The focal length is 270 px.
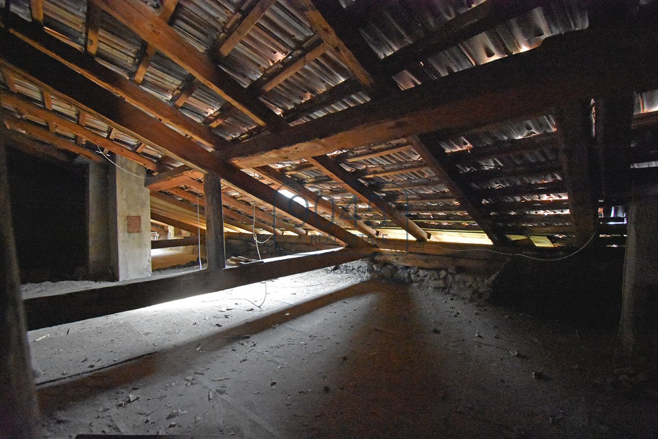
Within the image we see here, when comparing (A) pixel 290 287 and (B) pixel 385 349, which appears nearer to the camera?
(B) pixel 385 349

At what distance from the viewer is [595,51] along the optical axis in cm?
114

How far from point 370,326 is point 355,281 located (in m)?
2.07

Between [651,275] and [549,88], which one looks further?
[651,275]

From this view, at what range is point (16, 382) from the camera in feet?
2.43

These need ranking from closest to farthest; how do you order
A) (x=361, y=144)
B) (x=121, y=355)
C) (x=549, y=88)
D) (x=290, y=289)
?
(x=549, y=88) < (x=361, y=144) < (x=121, y=355) < (x=290, y=289)

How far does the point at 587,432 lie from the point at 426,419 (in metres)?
0.91

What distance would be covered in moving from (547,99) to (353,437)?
209 cm

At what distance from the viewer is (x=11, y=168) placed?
521cm

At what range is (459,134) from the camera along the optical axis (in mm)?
2191

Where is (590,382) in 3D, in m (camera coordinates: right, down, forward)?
(1.96, 1.22, 2.01)

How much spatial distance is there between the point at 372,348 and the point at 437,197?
1.89m

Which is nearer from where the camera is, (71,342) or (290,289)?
(71,342)

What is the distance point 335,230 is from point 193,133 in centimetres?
241

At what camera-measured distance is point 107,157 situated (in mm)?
4531

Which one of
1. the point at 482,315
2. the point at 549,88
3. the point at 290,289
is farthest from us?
the point at 290,289

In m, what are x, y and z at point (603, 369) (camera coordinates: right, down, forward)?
(2.22, 1.21, 2.16)

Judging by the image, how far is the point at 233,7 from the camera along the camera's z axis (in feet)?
5.09

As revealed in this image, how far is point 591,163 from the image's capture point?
6.94 feet

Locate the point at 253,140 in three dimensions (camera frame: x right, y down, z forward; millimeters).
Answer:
(-699, -729, 2482)

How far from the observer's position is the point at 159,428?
164 cm

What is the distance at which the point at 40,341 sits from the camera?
2795 mm

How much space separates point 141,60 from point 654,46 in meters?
2.97
